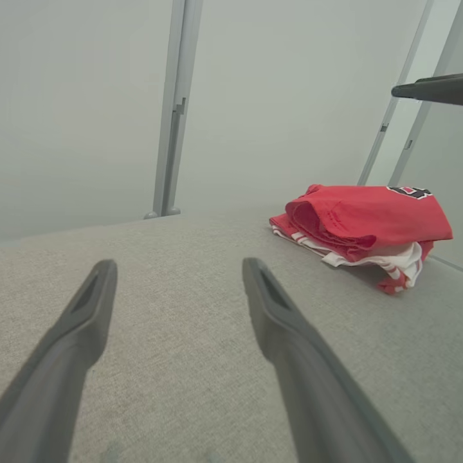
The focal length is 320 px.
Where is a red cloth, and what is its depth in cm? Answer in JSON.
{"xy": [361, 219], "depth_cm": 35.8}
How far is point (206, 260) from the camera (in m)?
0.319
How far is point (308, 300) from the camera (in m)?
0.278
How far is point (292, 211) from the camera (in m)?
0.395
